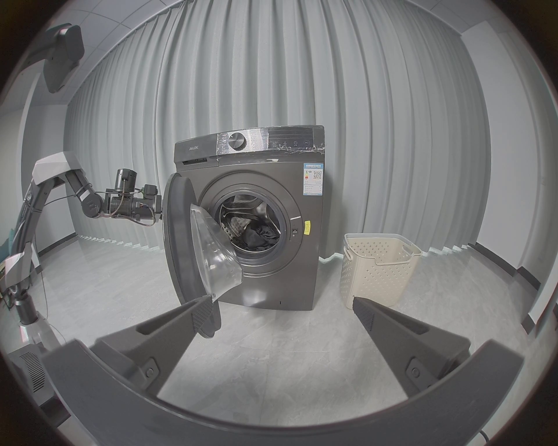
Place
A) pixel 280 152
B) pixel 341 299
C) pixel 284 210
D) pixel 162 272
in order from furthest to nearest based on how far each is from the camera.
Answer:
pixel 162 272
pixel 341 299
pixel 284 210
pixel 280 152

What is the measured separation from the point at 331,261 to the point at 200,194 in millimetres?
1028

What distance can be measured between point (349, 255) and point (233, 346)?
681mm

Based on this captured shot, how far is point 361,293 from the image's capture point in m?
0.643

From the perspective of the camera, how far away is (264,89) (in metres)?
0.812

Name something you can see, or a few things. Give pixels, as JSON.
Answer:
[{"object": "plain white wall", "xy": [512, 144]}, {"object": "dark skirting board", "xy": [497, 260]}]

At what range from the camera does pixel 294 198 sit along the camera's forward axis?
20.62 inches

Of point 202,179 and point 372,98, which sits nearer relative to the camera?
point 202,179

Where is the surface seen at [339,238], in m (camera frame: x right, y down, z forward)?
(0.475, 0.127, 1.146)

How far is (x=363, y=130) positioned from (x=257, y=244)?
1016 mm

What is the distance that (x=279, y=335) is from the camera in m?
0.588

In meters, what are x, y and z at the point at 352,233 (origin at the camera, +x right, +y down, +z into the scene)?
(0.572, 0.081, 1.117)

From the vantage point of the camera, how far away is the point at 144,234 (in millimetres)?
1299

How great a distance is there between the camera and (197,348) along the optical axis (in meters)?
0.493

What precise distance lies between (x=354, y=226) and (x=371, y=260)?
0.572 meters

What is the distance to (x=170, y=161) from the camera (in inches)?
40.95

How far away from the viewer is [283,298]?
0.686m

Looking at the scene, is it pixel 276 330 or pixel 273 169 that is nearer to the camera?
pixel 273 169
